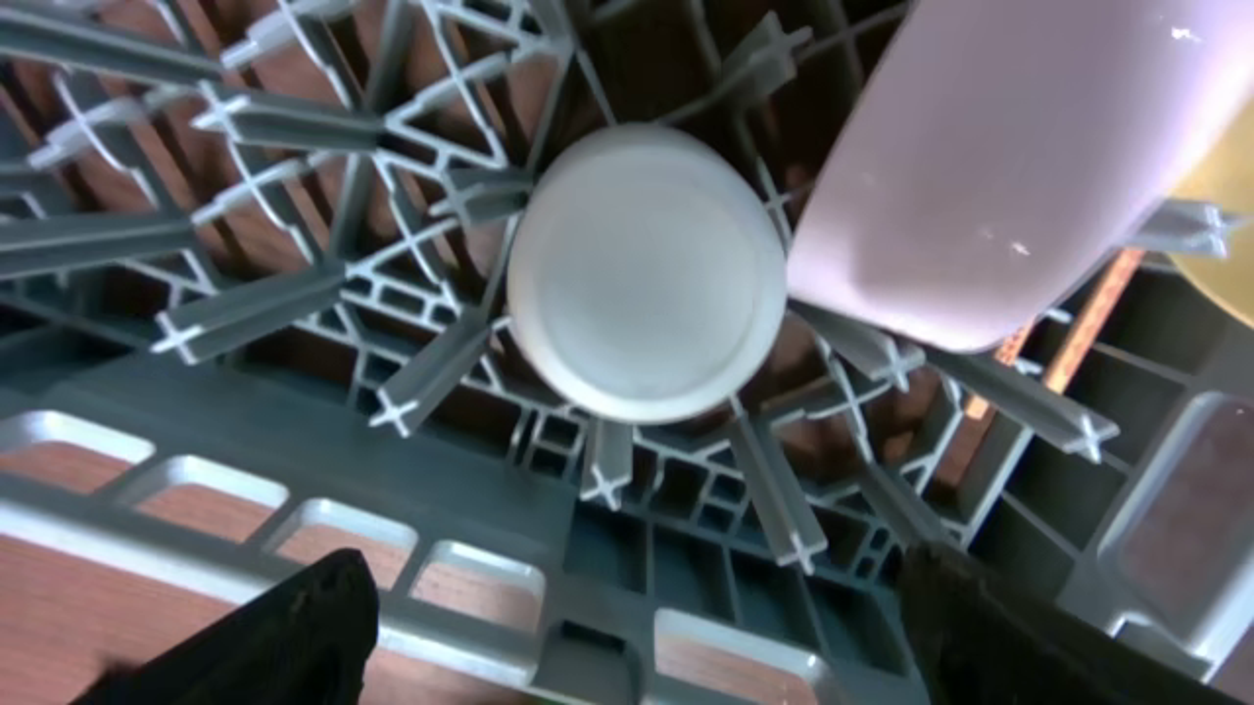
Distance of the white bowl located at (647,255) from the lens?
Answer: 0.125 metres
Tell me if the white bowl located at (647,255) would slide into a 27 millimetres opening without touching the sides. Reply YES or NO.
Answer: NO
